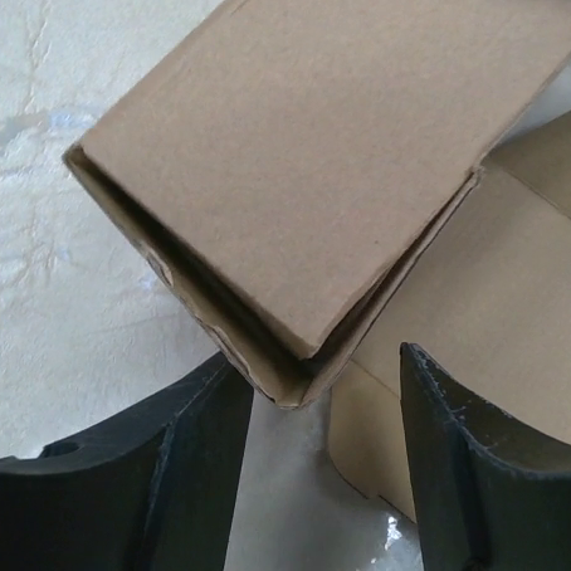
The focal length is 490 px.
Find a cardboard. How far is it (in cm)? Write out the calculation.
Position in the image: (286, 162)
Opposite edges: (217, 9), (464, 196)
Span in the image = sqrt((464 - 217)^2 + (196 - 9)^2) = 310 px
Real span ≈ 5.4 cm
Distance = focal length * real span / span in the image = 490 * 5.4 / 310 = 8.5 cm
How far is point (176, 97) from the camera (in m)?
0.081
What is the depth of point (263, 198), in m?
0.080
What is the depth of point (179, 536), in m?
0.083
